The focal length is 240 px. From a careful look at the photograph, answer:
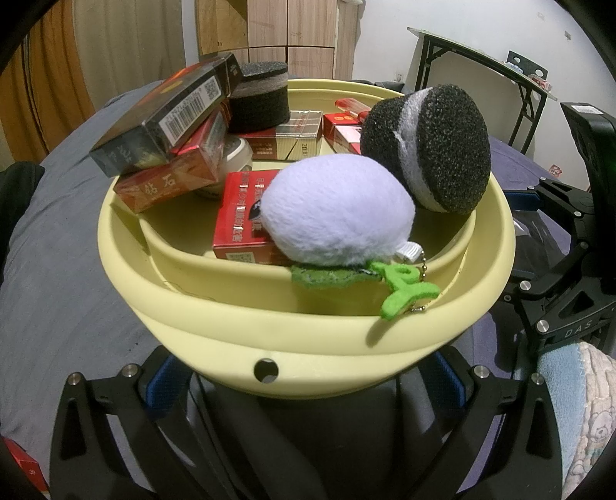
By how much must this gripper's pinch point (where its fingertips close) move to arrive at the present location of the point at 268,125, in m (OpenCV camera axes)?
(-0.024, -0.124, 0.024)

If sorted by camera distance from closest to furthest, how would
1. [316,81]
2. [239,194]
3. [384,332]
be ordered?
[384,332], [239,194], [316,81]

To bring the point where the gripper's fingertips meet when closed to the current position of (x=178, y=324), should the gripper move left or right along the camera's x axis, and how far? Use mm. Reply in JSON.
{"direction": "left", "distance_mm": 38}

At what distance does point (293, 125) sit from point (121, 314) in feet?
0.58

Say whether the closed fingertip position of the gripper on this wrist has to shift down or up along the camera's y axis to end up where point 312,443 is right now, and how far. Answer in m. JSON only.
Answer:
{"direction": "down", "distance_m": 0.051}

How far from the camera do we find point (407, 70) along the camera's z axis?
4.310ft

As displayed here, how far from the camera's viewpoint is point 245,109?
0.452ft

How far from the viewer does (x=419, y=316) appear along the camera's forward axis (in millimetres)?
61

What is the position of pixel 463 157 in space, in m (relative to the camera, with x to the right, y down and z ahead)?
(0.067, -0.037, 0.075)

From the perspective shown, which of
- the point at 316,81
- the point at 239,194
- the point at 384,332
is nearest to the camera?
the point at 384,332

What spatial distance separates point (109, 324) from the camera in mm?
104

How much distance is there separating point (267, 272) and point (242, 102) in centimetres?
12.3

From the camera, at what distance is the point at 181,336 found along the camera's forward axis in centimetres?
6.2

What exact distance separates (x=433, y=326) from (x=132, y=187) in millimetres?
124

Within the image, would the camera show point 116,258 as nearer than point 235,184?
Yes

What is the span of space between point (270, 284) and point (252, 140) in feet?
0.39

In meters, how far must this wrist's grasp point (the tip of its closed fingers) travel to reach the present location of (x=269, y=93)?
0.14

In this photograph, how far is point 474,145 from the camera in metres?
0.07

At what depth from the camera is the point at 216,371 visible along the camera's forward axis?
0.06 meters

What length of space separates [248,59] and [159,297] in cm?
202.1

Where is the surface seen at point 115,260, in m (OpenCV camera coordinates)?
(-0.070, 0.005, 0.068)

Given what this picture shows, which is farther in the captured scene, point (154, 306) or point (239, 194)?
point (239, 194)

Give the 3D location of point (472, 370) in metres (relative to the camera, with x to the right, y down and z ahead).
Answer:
(0.065, 0.047, 0.062)

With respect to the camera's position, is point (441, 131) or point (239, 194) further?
point (239, 194)

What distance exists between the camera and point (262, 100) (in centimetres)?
13.6

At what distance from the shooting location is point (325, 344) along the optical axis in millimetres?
58
